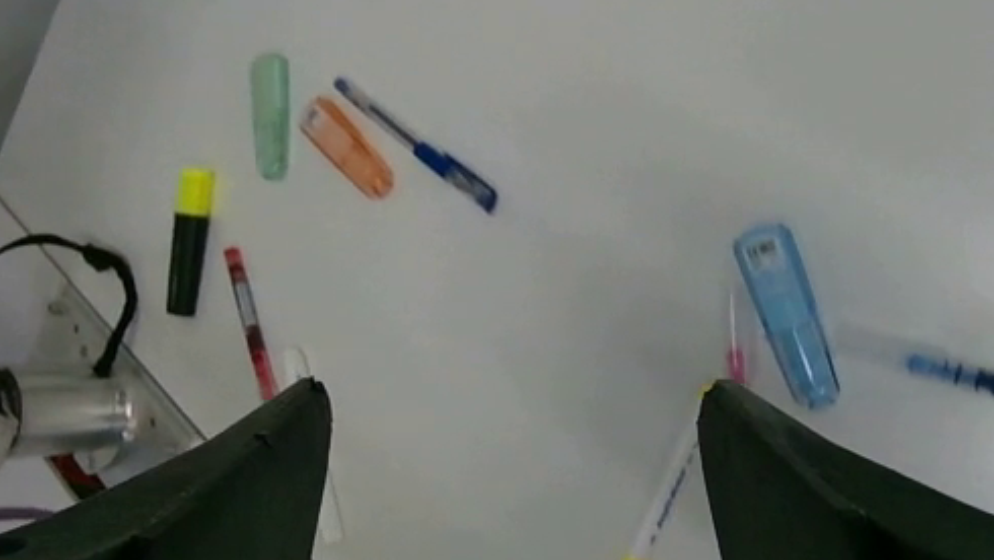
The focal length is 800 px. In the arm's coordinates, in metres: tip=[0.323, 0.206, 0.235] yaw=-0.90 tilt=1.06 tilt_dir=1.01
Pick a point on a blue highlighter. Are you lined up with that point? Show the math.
Blue highlighter: pixel (784, 315)
Where the gripper would land if lowered straight down: (791, 380)
Gap right in the image ≈ -0.001 m
Gap up in the image ≈ 0.028 m
Image right, in the arm's axes = (cos(yaw), sin(yaw)) = (cos(-0.90), sin(-0.90)) = (0.622, -0.783)
Image up, in the arm's axes = (-sin(yaw), cos(yaw)) = (0.783, 0.622)
Move = gap right * image right + gap up * image up = -0.001 * (0.622, -0.783) + 0.028 * (0.783, 0.622) = (0.021, 0.018) m
New position = tip + move = (0.323, 0.206) + (0.021, 0.018) = (0.344, 0.224) m
Length of the move = sqrt(0.021^2 + 0.018^2) = 0.028 m
Lined up (within 0.02 m)? 0.028 >= 0.02, so no
